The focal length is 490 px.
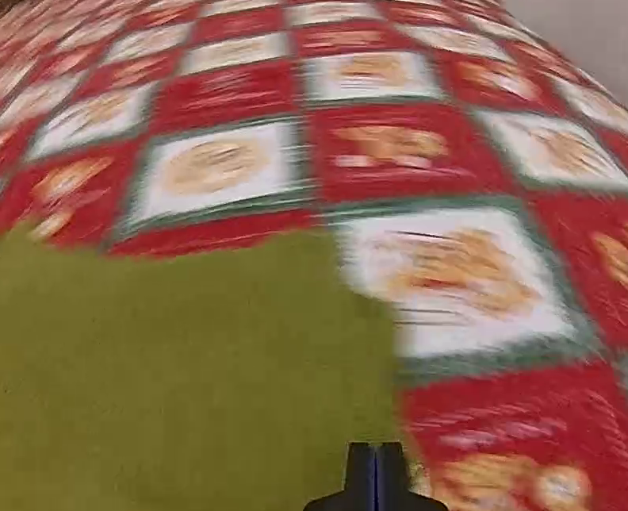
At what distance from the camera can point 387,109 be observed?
270 millimetres

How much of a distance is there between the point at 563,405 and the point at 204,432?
0.107m

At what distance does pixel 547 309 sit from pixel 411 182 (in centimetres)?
8.7

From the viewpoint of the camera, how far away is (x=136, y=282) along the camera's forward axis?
0.572ft

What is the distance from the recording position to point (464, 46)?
36.9 centimetres

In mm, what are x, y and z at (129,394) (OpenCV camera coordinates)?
(-58, 41, 138)

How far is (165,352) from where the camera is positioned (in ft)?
0.489

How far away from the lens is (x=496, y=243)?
183 mm

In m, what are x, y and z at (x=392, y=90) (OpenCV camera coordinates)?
(0.046, -0.103, 0.288)

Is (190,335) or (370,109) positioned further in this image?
(370,109)

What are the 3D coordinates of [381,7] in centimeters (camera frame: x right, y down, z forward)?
(6.2, -26.3, 46.2)

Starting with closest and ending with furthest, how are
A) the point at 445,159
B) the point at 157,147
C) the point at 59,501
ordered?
the point at 59,501
the point at 445,159
the point at 157,147

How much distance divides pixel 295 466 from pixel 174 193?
14.9 centimetres

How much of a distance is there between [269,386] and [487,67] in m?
0.299

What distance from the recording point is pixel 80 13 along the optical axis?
0.658 metres

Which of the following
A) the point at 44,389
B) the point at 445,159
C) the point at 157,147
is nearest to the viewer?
the point at 44,389

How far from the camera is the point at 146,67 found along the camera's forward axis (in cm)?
37.5

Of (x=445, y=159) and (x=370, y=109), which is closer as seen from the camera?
(x=445, y=159)

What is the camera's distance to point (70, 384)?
0.143 m

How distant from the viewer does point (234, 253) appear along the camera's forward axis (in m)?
0.183

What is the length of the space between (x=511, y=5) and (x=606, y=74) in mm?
414

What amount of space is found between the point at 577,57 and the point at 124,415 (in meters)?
1.838
